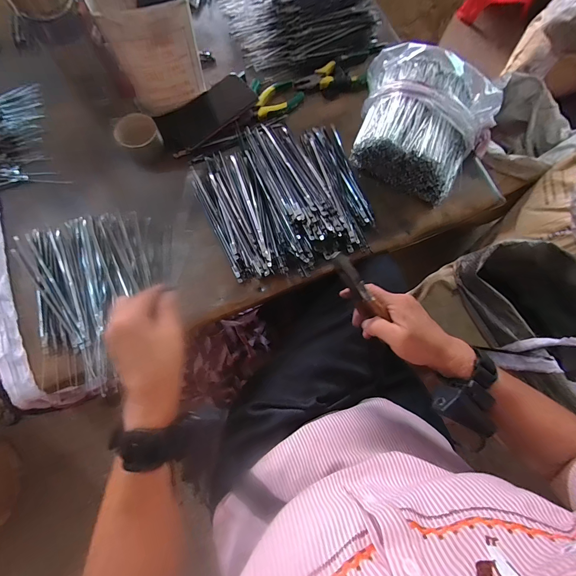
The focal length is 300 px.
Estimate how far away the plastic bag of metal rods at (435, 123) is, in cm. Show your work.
Opposite edges: (452, 52), (388, 184)
Actual size ≈ 23.7 cm
Size in pixels = √((452 − 388)² + (184 − 52)²) = 147 px
Depth = focal length × actual size / size in pixels = 300 × 23.7 / 147 = 48.4 cm
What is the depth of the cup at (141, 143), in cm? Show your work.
Opposite edges: (125, 115), (151, 167)
Actual size ≈ 9.1 cm
Size in pixels = √((151 − 125)² + (167 − 115)²) = 58 px
Depth = focal length × actual size / size in pixels = 300 × 9.1 / 58 = 47.1 cm
